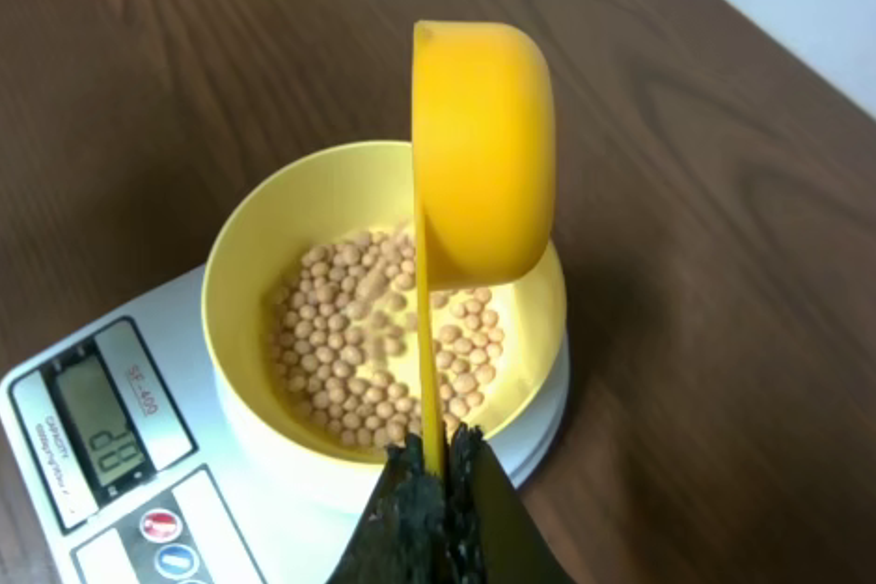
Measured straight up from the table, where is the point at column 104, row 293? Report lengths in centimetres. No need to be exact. 0 cm
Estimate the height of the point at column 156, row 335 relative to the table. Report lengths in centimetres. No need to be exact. 2 cm
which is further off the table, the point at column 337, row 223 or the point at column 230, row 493 The point at column 337, row 223
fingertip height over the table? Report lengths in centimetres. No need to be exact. 16 cm
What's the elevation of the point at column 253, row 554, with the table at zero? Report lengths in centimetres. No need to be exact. 2 cm
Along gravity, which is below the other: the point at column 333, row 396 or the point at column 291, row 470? The point at column 291, row 470
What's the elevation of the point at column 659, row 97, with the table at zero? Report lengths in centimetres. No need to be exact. 0 cm
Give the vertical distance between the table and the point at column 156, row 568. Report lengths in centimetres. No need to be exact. 2 cm
